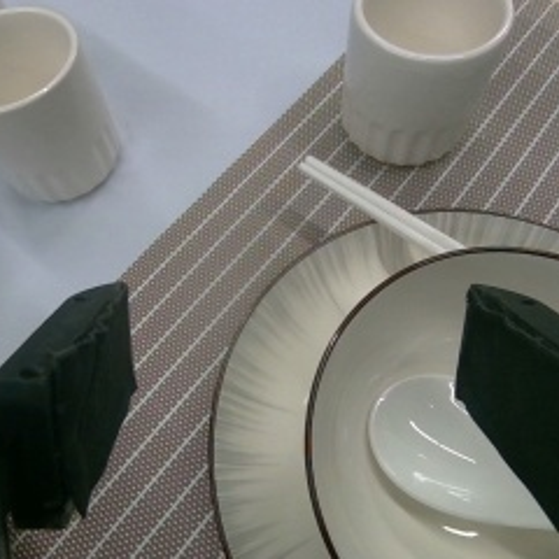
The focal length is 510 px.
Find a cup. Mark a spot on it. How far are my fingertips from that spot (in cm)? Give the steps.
Where the fingertips would meet: pixel (289, 309), depth ≈ 11.2 cm
Cup: pixel (425, 71), depth ≈ 19.5 cm
Forward = object depth − fingertip depth = 19.5 − 11.2 = 8.3 cm
Right of the fingertips ≈ 5.9 cm
Down from the fingertips ≈ -8.7 cm
Distance = √(forward² + right² + down²) = √(8.3² + 5.9² + (-8.7)²) = 13.4 cm
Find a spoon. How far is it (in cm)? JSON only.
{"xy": [455, 448], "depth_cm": 16.4}
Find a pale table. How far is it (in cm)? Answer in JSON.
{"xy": [222, 71], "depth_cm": 29.1}
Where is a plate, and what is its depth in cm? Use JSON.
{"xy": [269, 385], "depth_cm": 19.6}
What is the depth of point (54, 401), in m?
0.07
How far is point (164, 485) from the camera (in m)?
0.20
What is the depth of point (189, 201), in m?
0.25
